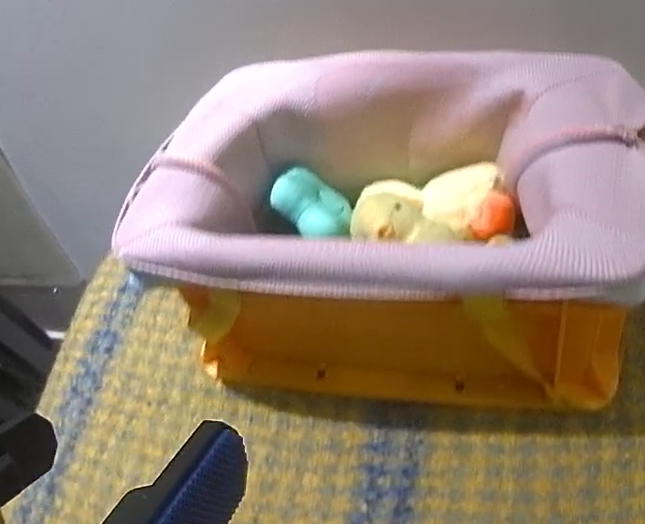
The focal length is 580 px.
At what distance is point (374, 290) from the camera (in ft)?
0.886

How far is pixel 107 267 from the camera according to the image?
1.778ft

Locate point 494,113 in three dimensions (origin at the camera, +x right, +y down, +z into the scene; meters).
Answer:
(0.113, -0.101, 0.369)

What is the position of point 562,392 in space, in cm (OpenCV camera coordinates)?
(14.0, 8.0, 31.8)

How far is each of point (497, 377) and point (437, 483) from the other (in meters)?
0.078

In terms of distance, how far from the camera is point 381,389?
37.0 centimetres

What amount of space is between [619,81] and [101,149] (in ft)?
1.969

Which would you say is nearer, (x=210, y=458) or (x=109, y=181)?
(x=210, y=458)

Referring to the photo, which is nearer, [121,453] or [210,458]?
[210,458]

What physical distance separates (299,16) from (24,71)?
0.377 meters

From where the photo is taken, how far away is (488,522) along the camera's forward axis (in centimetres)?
30.2

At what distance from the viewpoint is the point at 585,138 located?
0.288 metres

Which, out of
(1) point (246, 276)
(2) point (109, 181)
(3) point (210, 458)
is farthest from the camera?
(2) point (109, 181)

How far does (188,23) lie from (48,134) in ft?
0.948

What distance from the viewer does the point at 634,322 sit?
35.9cm

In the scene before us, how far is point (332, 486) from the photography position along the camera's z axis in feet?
1.126

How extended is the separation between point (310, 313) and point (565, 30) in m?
0.337

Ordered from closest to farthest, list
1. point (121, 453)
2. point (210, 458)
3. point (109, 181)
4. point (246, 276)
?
point (210, 458) < point (246, 276) < point (121, 453) < point (109, 181)

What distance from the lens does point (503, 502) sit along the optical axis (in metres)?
0.308

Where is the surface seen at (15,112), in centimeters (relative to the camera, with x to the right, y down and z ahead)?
(-42.4, -18.9, 68.2)

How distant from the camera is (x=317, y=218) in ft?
1.285

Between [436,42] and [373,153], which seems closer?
[373,153]

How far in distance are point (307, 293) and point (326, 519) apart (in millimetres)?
146
